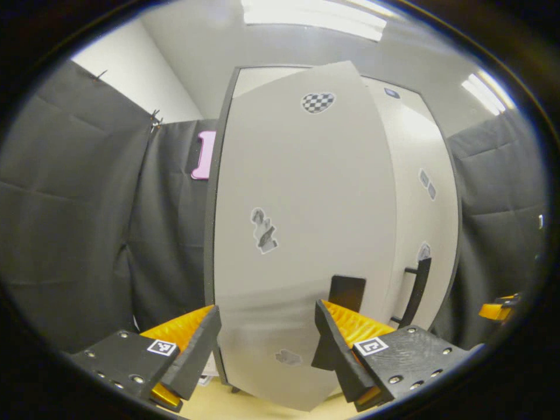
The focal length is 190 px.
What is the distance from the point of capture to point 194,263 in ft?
2.669

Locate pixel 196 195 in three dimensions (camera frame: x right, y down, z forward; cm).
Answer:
(-43.5, -8.9, 89.6)

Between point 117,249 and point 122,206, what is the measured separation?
0.269m

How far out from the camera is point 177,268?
79.1 centimetres

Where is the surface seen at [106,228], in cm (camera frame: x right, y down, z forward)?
(-85.3, 10.5, 61.2)

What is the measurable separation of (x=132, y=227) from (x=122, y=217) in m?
0.087

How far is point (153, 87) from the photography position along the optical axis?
1103mm

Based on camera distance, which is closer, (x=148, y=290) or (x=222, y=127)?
(x=222, y=127)

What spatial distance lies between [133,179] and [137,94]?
101.6cm

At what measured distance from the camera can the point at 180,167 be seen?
91.7 cm

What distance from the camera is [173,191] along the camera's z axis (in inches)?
34.67

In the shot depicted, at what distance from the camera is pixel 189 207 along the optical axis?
876 mm

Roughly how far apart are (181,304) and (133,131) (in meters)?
1.196

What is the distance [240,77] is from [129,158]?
35.45 inches

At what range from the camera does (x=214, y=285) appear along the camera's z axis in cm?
27.8

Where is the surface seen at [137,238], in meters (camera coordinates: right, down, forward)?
(-0.769, 0.181, 0.779)

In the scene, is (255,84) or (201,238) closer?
(255,84)

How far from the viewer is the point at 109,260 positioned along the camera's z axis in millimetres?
591

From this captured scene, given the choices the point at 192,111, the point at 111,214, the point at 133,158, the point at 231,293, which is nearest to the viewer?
the point at 231,293

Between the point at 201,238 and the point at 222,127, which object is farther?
the point at 201,238

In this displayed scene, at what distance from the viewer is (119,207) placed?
716 millimetres

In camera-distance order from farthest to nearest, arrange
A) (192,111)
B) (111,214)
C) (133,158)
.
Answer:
(192,111) > (133,158) > (111,214)

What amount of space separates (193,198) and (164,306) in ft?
2.306
